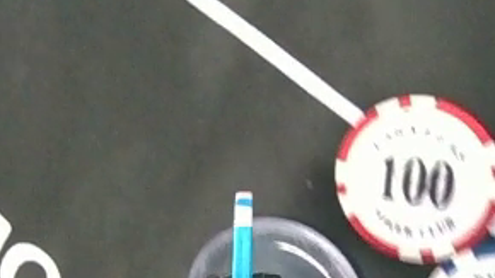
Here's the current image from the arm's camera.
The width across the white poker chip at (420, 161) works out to 4.0 centimetres.
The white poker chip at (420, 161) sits 17.8 centimetres from the camera.
